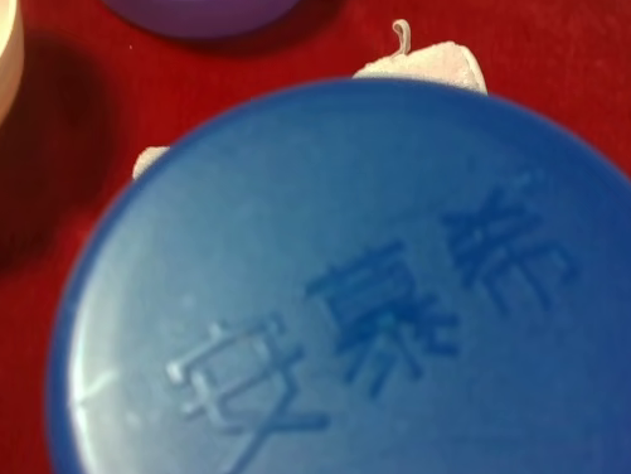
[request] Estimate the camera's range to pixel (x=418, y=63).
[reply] about 12.2 in
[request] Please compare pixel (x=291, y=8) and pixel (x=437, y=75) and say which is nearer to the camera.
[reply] pixel (x=437, y=75)
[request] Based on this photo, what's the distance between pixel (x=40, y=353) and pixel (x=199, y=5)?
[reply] about 7.2 in
